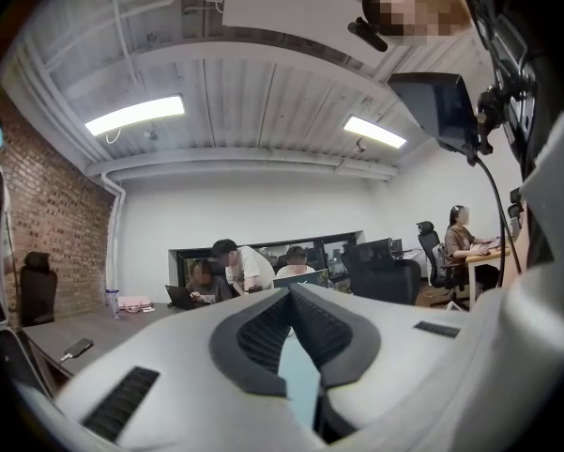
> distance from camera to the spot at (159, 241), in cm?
162 centimeters
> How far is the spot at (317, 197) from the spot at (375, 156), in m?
1.66 meters
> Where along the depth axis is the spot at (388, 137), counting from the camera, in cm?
133 centimeters
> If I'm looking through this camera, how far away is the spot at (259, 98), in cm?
125 centimeters
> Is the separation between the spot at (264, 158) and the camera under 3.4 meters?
yep
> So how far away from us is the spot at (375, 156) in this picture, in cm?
248 centimeters
